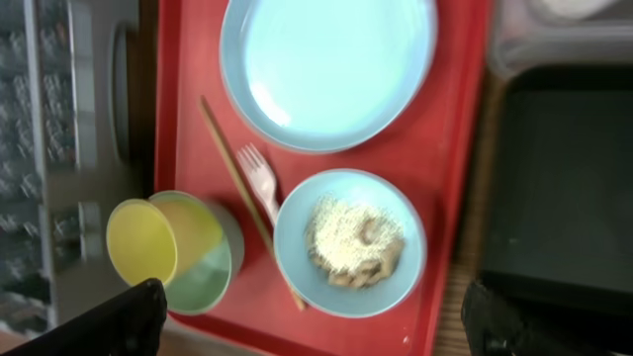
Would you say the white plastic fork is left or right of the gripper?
Left
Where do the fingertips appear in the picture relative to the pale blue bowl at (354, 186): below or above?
Below
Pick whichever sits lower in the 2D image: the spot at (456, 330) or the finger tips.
The spot at (456, 330)
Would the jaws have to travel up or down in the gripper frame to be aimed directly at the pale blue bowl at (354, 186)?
Down
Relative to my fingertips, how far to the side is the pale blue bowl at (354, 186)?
33 millimeters right
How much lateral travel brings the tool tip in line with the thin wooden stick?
105 millimeters left
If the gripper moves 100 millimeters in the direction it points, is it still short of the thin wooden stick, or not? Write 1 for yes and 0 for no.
1
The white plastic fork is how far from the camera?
About 314 millimeters
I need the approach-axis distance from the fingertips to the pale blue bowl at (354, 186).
About 168 millimeters
